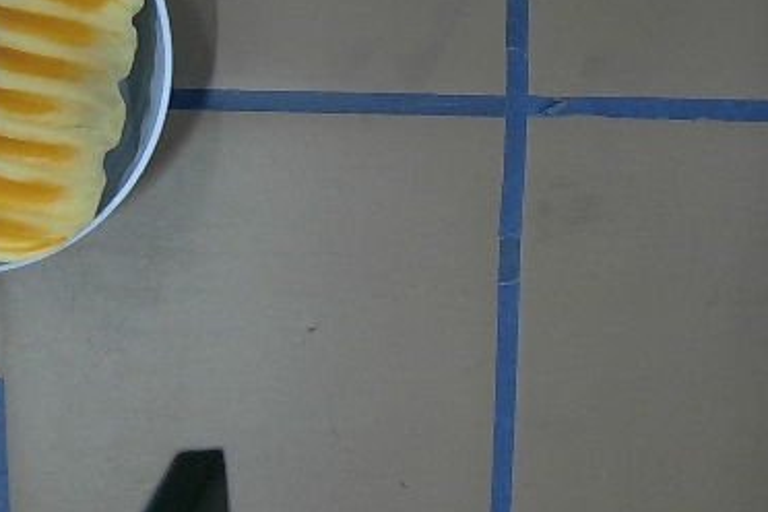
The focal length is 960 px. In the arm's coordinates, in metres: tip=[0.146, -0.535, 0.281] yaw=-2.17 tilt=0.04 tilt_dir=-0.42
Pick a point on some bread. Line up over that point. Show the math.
Bread: pixel (46, 110)
Going straight down, the gripper lands at: (474, 198)
Offset right in the picture: about -0.176 m
Offset up in the picture: about 0.048 m
Picture right, in the arm's axes = (cos(yaw), sin(yaw)) = (cos(-2.17), sin(-2.17)) = (-0.564, -0.826)
Picture up, in the arm's axes = (-sin(yaw), cos(yaw)) = (0.826, -0.564)
Move = offset right * picture right + offset up * picture up = -0.176 * (-0.564, -0.826) + 0.048 * (0.826, -0.564) = (0.139, 0.118) m
Goal = tip + move = (0.146, -0.535) + (0.139, 0.118) = (0.285, -0.417) m
Distance to move = sqrt(0.139^2 + 0.118^2) = 0.182 m
Lined up before moving (within 0.02 m)? 0.182 >= 0.02, so no
